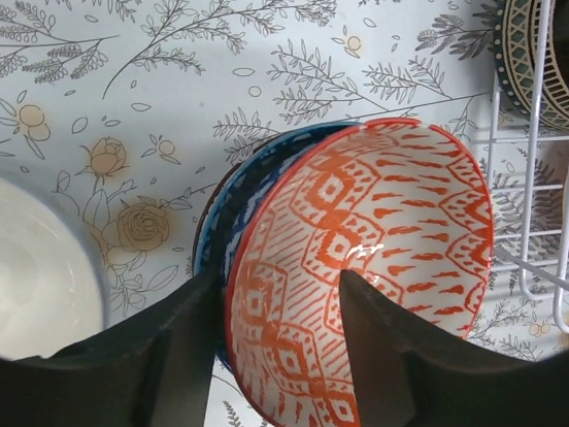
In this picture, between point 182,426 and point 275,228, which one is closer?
point 182,426

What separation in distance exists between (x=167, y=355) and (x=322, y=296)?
0.115 metres

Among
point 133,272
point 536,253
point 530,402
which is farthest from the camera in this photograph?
point 536,253

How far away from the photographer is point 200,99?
8.31 inches

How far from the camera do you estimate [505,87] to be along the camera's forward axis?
0.747ft

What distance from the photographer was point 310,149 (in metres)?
0.132

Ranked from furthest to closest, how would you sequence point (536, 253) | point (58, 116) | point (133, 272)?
1. point (536, 253)
2. point (133, 272)
3. point (58, 116)

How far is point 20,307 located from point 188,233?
3.69 inches

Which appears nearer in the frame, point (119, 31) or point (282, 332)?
point (282, 332)

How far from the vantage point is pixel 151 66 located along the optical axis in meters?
0.203

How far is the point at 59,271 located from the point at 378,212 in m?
0.156

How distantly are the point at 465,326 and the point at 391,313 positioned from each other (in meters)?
0.086

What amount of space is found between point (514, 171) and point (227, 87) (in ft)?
0.636

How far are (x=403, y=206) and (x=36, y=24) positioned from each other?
18.6 centimetres

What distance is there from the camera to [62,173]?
0.659ft

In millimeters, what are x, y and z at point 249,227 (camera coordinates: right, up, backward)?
(-11, -4, -123)

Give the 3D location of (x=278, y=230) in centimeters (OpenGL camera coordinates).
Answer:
(-0.2, -0.7, -17.0)

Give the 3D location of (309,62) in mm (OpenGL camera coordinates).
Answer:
(14, 82, -222)

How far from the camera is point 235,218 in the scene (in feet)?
0.453

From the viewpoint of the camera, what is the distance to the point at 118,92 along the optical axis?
0.201m

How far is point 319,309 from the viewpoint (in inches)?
7.30

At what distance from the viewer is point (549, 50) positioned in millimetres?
198

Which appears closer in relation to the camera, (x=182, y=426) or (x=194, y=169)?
(x=182, y=426)
